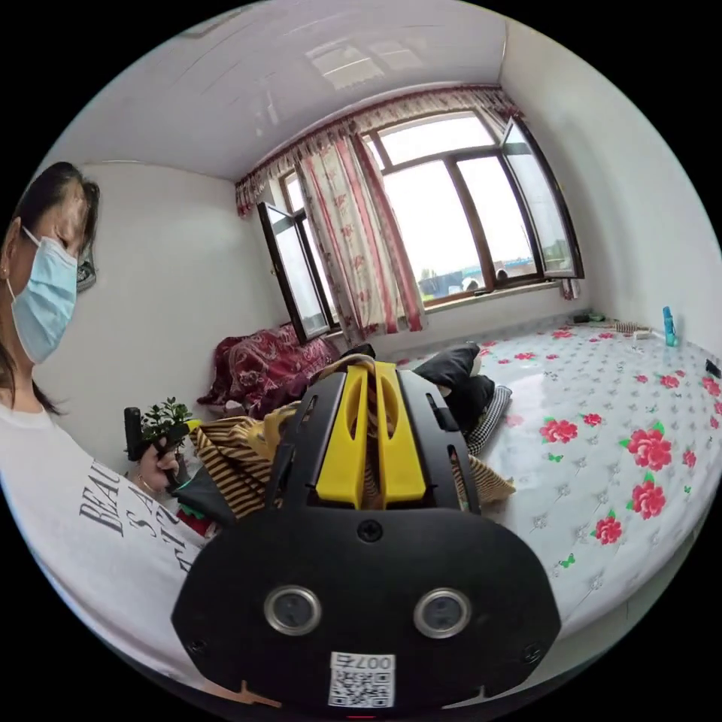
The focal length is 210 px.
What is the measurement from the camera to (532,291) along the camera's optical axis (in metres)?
1.227

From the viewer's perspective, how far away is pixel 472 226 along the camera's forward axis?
130.5 centimetres

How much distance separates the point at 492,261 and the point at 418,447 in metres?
1.874

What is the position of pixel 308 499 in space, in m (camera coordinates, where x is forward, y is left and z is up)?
(0.058, 0.017, -0.041)

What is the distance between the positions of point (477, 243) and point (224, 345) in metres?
2.108

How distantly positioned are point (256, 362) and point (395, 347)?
1.072m

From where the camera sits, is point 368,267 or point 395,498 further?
point 368,267

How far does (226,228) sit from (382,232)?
1.373 metres

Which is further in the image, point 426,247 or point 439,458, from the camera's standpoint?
point 426,247

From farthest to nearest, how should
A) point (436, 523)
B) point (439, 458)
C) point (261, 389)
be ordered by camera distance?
point (261, 389)
point (439, 458)
point (436, 523)

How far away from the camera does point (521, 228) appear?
1163 mm

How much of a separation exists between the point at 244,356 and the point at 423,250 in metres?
1.548

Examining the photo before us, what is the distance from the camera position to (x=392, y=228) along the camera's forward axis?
1.329m

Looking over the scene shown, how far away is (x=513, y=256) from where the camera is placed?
128.8 cm

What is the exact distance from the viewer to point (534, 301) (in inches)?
49.16

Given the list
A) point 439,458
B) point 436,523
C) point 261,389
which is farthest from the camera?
point 261,389

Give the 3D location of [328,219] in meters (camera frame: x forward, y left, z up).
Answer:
(1.409, 0.273, 1.171)

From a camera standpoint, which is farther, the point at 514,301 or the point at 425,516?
the point at 514,301

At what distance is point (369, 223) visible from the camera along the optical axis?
52.83 inches

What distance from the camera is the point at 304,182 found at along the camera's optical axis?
1310 mm

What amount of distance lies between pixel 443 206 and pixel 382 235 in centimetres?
58.9

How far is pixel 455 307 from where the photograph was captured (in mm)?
1480

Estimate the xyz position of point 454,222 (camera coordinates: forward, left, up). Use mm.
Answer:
(1343, -726, 1153)
